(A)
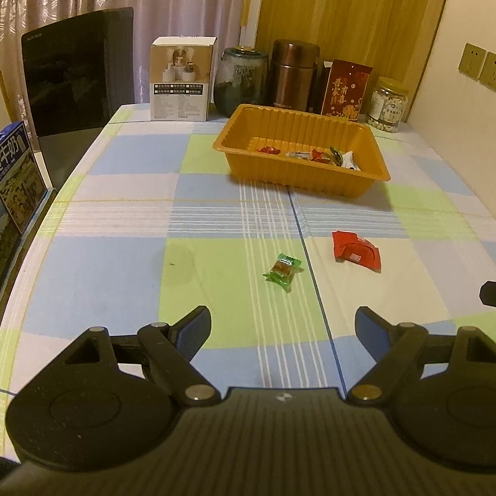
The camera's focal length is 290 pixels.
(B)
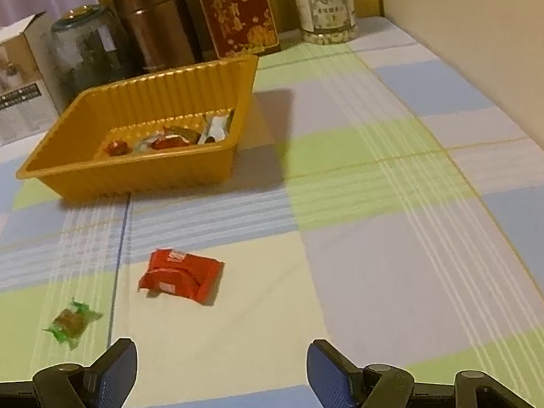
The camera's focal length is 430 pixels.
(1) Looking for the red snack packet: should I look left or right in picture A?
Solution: right
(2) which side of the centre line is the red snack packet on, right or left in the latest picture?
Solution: left
